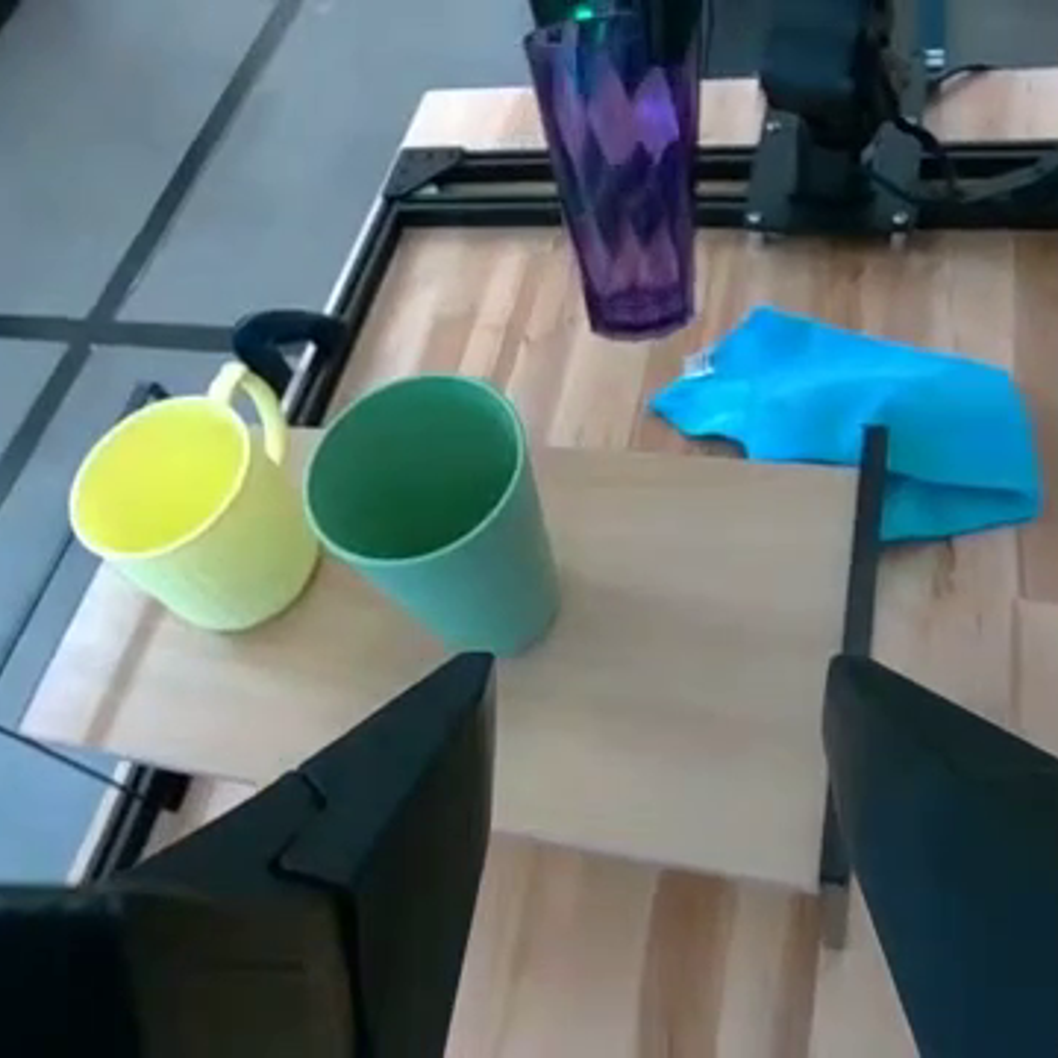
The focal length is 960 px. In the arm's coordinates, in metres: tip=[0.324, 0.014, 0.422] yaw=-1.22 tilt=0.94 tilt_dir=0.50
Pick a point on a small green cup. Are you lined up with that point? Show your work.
Small green cup: pixel (418, 483)
Spot straight below the gripper: (793, 1045)
Offset right in the image ≈ -0.128 m
Offset up in the image ≈ 0.195 m
Image right, in the arm's axes = (cos(yaw), sin(yaw)) = (cos(-1.22), sin(-1.22)) = (0.344, -0.939)
Image up, in the arm's axes = (-sin(yaw), cos(yaw)) = (0.939, 0.344)
Move = offset right * image right + offset up * image up = -0.128 * (0.344, -0.939) + 0.195 * (0.939, 0.344) = (0.139, 0.187) m
New position = tip + move = (0.324, 0.014) + (0.139, 0.187) = (0.463, 0.201) m
Length of the move = sqrt(0.139^2 + 0.187^2) = 0.233 m
Lined up (within 0.02 m)? 0.233 >= 0.02, so no
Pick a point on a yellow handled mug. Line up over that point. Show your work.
Yellow handled mug: pixel (183, 495)
Spot straight below the gripper: (793, 1045)
Offset right in the image ≈ -0.262 m
Offset up in the image ≈ 0.224 m
Image right, in the arm's axes = (cos(yaw), sin(yaw)) = (cos(-1.22), sin(-1.22)) = (0.344, -0.939)
Image up, in the arm's axes = (-sin(yaw), cos(yaw)) = (0.939, 0.344)
Move = offset right * image right + offset up * image up = -0.262 * (0.344, -0.939) + 0.224 * (0.939, 0.344) = (0.120, 0.323) m
New position = tip + move = (0.324, 0.014) + (0.120, 0.323) = (0.444, 0.337) m
Length of the move = sqrt(0.120^2 + 0.323^2) = 0.345 m
Lined up already (within 0.02 m)? 0.345 >= 0.02, so no
